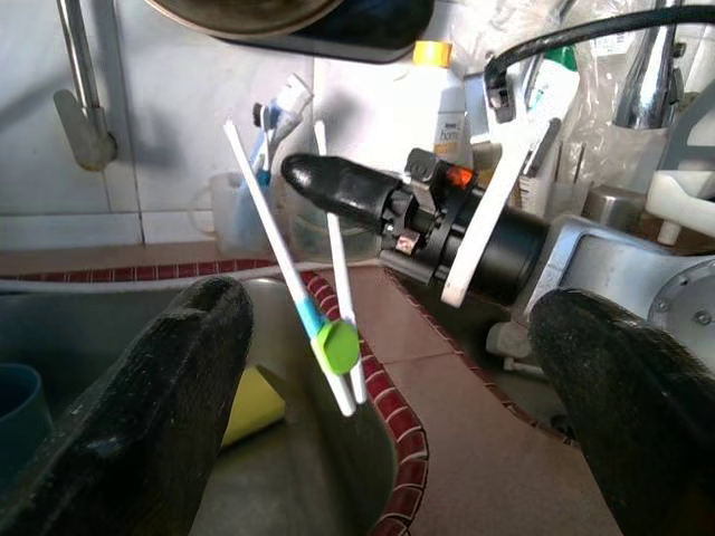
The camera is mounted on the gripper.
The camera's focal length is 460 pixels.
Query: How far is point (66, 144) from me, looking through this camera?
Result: Approximately 0.446 meters
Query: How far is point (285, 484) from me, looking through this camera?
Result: Approximately 0.416 meters
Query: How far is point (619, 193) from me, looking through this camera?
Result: Approximately 0.636 meters
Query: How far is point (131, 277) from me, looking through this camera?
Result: Approximately 0.438 meters
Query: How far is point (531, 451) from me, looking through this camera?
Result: Approximately 0.266 meters
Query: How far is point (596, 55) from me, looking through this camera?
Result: Approximately 0.540 meters
